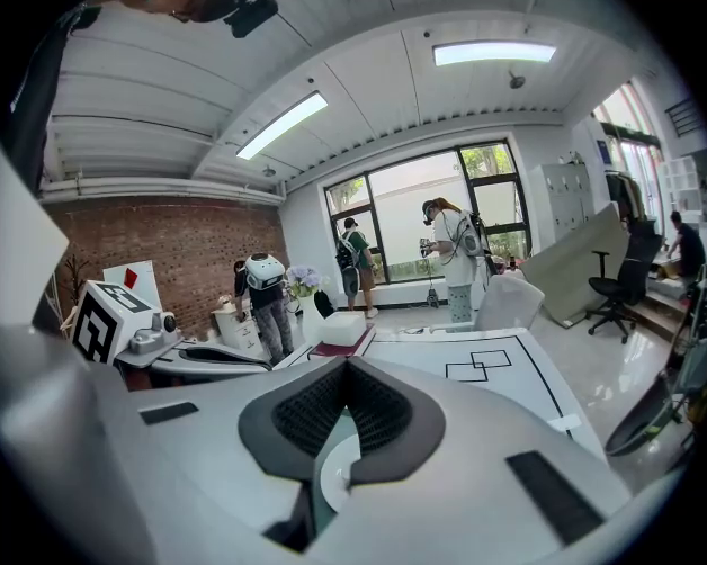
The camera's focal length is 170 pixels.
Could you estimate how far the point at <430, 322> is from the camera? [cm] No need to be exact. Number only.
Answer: 225
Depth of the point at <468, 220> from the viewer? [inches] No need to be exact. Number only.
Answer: 47
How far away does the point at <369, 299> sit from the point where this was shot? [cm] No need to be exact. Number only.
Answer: 291
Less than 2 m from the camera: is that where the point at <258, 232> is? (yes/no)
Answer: no
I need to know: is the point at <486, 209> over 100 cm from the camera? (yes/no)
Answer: yes
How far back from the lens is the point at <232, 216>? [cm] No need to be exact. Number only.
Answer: 258
